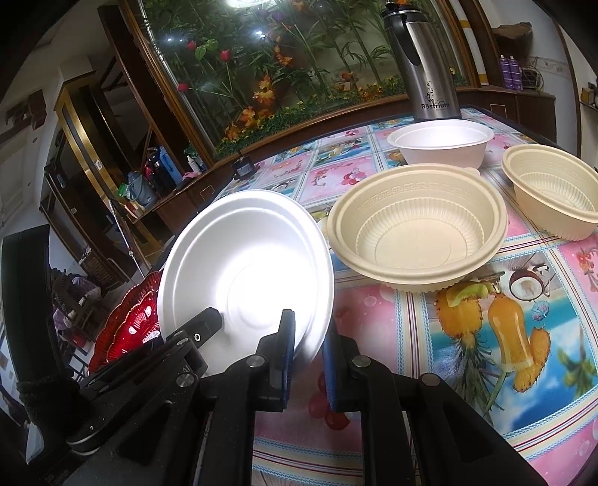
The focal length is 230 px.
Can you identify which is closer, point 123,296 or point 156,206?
point 156,206

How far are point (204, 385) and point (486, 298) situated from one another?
17.4 centimetres

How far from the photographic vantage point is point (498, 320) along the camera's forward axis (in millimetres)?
108

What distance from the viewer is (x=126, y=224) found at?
176.3 cm

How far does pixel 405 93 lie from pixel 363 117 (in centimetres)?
30.1

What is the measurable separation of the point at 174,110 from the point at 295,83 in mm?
833

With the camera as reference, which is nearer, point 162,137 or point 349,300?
point 349,300

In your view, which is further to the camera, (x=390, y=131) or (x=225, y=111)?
(x=225, y=111)

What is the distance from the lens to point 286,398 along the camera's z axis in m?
0.07

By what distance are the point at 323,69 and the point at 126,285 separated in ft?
12.39

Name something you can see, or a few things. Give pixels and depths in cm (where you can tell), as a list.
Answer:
- white foam bowl (441,146)
- steel thermos jug (422,64)
- large cream bowl (417,232): 20.0 cm
- smaller cream bowl (553,194)

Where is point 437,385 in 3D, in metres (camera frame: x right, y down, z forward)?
(0.046, 0.045, 0.062)

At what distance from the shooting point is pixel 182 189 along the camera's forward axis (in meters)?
1.39

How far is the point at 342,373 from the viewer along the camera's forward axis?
7.5 centimetres

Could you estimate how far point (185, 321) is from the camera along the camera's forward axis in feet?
0.50

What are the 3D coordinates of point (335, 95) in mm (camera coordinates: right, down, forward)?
(172, -933, 1083)

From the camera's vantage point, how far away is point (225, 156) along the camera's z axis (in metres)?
1.39

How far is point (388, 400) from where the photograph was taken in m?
0.06
